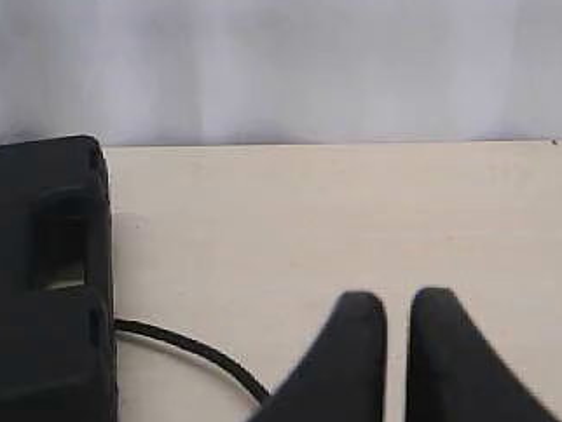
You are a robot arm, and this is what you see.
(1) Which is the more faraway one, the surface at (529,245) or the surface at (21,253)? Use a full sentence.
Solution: From the camera's viewpoint, the farther of the surface at (529,245) and the surface at (21,253) is the surface at (529,245).
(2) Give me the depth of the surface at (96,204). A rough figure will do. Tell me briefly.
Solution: The depth at the surface at (96,204) is 52 cm.
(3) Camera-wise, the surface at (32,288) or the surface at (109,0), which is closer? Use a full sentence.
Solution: From the camera's viewpoint, the closer of the surface at (32,288) and the surface at (109,0) is the surface at (32,288).
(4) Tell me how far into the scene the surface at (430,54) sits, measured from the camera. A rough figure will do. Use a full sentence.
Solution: Judging by eye, the surface at (430,54) is 70 cm from the camera.
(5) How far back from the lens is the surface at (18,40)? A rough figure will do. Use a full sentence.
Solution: The distance between the camera and the surface at (18,40) comes out to 73 cm.
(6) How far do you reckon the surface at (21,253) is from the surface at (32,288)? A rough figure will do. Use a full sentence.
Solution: Between the surface at (21,253) and the surface at (32,288), the distance is 3 cm.
